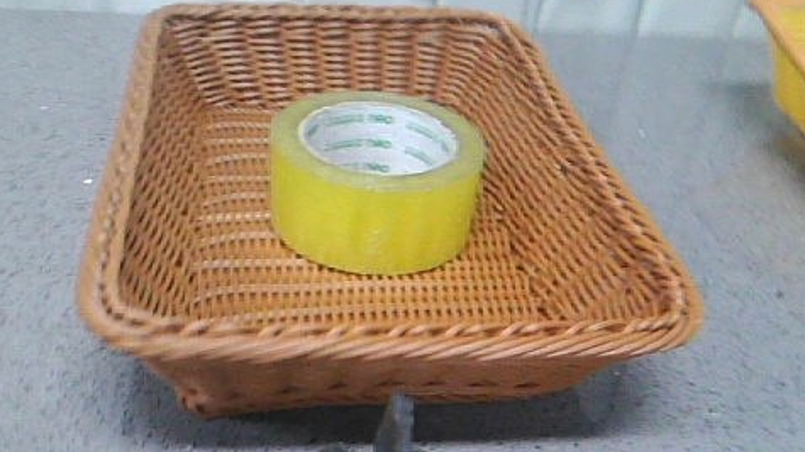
To reach the brown wicker basket at pixel (568, 285), the tape would have to move horizontally in the image, toward the right.
In this shot, the vertical image direction of the brown wicker basket at pixel (568, 285) with respect to the tape is down.
